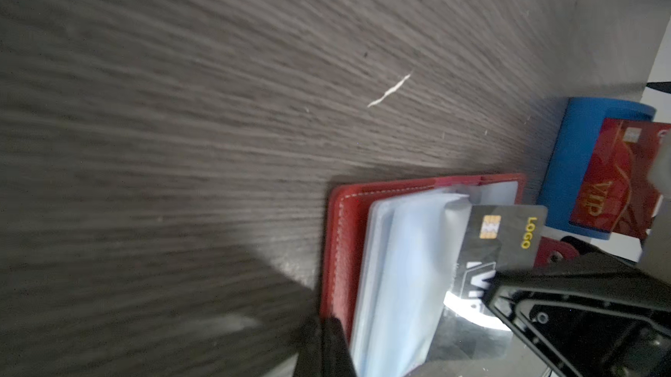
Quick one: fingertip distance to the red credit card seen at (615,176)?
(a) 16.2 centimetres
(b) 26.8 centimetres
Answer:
b
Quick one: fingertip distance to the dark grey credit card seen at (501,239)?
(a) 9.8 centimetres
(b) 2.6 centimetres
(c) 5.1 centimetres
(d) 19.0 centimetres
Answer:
a
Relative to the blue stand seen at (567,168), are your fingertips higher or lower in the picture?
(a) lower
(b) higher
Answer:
a
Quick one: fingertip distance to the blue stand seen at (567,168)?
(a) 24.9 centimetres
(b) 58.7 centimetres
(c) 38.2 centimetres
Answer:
a
